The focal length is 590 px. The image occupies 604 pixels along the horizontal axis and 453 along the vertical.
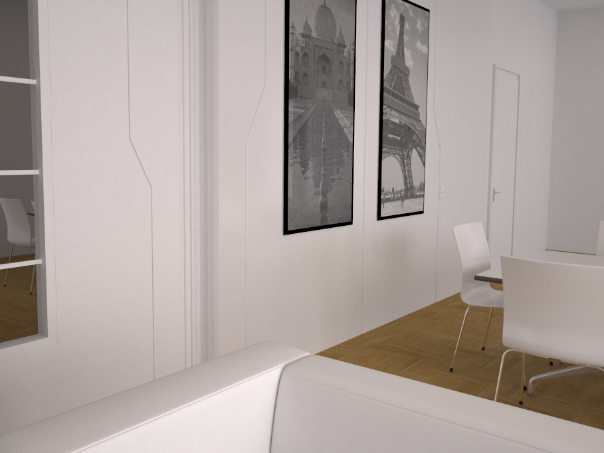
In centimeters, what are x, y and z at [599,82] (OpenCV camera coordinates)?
(421, -204, 821)

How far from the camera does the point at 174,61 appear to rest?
3.19 meters

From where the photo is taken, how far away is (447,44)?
5381 mm

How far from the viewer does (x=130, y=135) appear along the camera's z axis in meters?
3.02

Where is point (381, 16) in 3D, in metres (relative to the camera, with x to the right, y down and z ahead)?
(0.61, -1.61, 4.46)

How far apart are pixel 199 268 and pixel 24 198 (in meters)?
1.09

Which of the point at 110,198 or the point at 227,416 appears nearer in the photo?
the point at 227,416

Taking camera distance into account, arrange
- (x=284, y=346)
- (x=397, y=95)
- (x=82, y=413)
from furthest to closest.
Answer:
(x=397, y=95) → (x=284, y=346) → (x=82, y=413)

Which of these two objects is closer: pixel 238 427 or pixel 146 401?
pixel 146 401

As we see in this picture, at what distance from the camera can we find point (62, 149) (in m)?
2.74

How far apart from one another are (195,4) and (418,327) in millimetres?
2994

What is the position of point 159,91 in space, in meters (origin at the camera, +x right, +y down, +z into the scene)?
(-0.76, -0.72, 3.14)

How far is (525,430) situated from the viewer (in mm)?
1166

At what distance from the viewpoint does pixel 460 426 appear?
4.02 feet

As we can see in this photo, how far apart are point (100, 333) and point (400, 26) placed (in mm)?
3251

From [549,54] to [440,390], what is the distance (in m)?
8.15

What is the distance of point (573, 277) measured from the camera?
2591mm

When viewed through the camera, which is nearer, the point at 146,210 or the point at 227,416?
the point at 227,416

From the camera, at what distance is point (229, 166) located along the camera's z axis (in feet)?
11.0

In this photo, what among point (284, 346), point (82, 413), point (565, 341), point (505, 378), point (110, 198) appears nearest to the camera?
point (82, 413)

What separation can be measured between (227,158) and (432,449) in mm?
2362

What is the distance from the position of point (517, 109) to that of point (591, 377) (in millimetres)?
4495

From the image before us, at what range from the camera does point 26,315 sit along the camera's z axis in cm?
273
